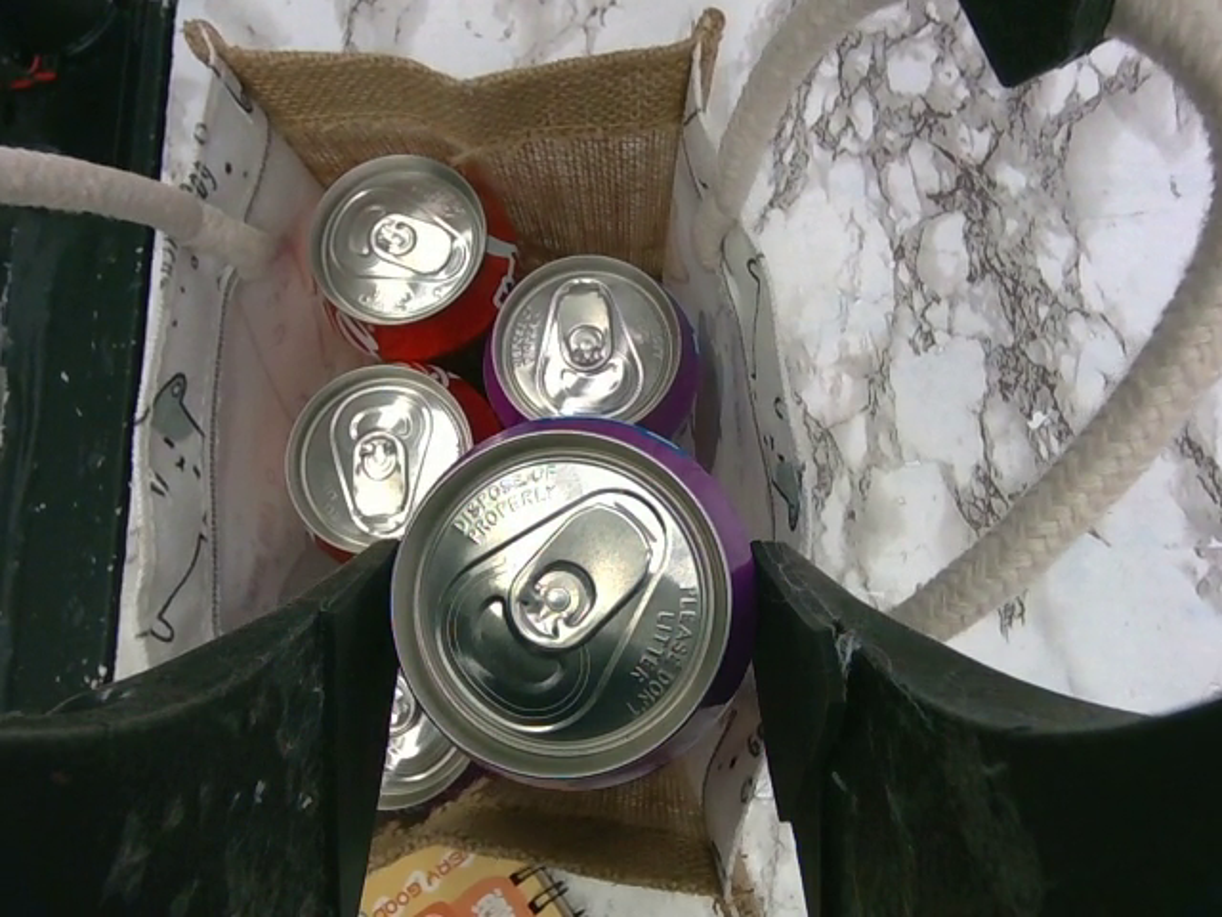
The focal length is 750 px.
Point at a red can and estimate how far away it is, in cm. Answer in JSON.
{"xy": [413, 247], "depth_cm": 22.0}
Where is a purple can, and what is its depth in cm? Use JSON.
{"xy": [575, 587], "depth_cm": 11.8}
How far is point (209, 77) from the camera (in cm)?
18.3
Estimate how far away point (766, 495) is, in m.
0.19
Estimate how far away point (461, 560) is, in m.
0.12
